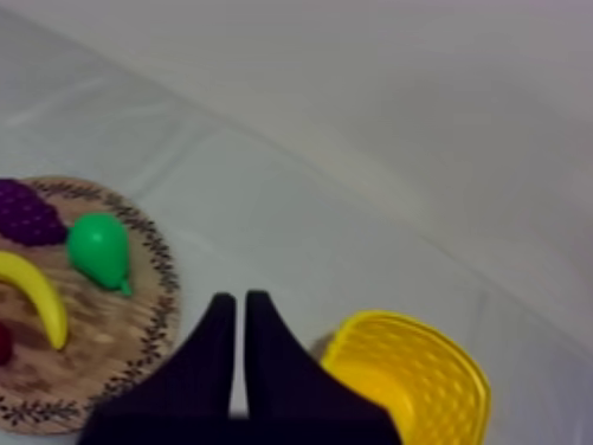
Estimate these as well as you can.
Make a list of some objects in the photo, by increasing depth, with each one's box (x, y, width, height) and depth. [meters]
1. green toy pear: [67, 213, 66, 83]; 0.437 m
2. yellow plastic basket: [322, 311, 168, 134]; 0.449 m

